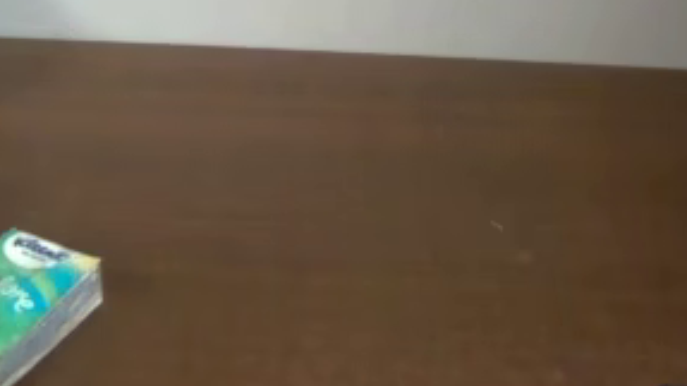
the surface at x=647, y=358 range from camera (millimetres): 369
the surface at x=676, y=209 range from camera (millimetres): 481
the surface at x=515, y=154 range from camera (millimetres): 517
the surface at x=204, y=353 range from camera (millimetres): 335
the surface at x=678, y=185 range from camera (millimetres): 503
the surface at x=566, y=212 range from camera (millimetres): 464
